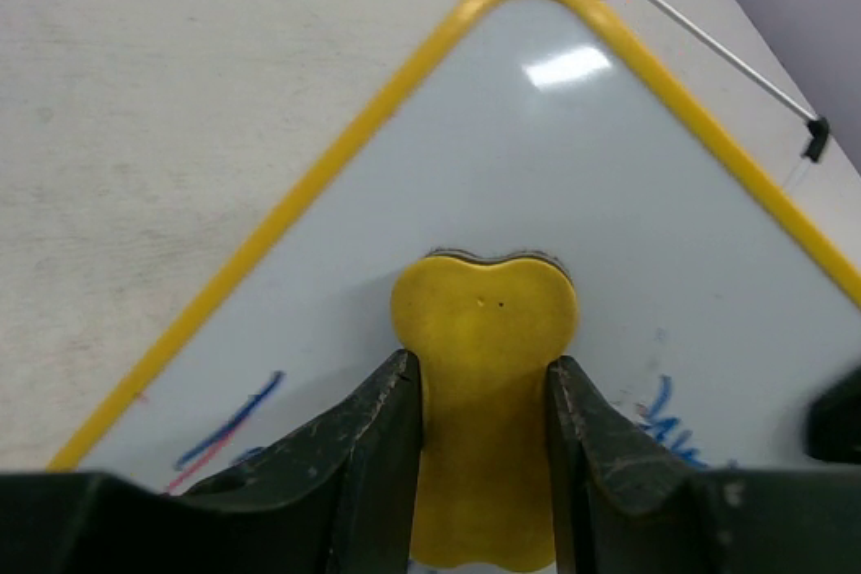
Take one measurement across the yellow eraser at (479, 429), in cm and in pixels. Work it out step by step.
Real size ≈ 6.6 cm
Edge pixels: (473, 561), (487, 263)
Apparent size = sqrt((487 - 473)^2 + (561 - 263)^2) = 298 px
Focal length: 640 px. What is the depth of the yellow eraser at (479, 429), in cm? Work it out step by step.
Depth = focal length * real size / apparent size = 640 * 6.6 / 298 = 14.2 cm
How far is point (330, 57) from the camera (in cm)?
34.7
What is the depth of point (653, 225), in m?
0.145
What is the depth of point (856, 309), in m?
0.150
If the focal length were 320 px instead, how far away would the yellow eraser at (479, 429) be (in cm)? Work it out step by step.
Depth = focal length * real size / apparent size = 320 * 6.6 / 298 = 7.1 cm
